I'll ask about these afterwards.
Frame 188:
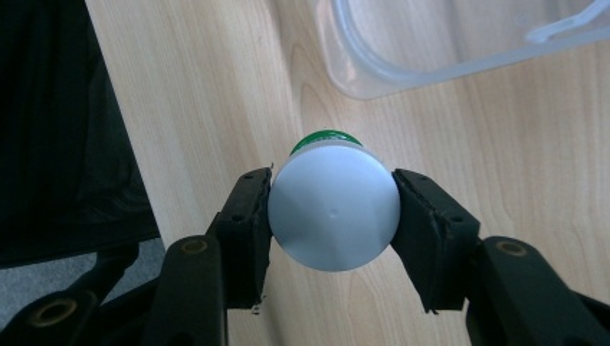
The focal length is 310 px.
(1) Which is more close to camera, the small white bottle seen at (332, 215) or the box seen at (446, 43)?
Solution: the small white bottle
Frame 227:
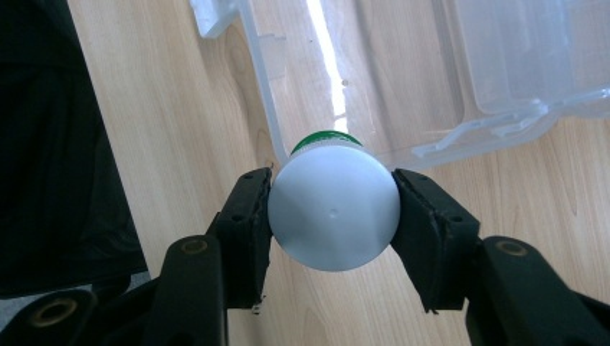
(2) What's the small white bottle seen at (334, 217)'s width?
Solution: 0.038 m
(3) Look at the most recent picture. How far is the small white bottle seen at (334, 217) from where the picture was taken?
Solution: 0.090 m
